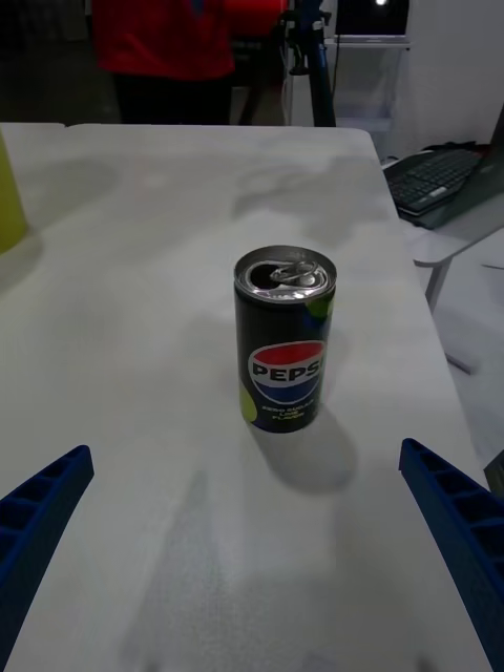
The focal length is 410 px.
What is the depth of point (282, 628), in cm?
17.9
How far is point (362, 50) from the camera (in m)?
2.09
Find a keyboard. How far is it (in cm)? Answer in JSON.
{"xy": [441, 181], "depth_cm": 93.3}
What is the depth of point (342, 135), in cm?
73.9
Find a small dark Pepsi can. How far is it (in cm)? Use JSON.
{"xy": [284, 337], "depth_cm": 20.4}
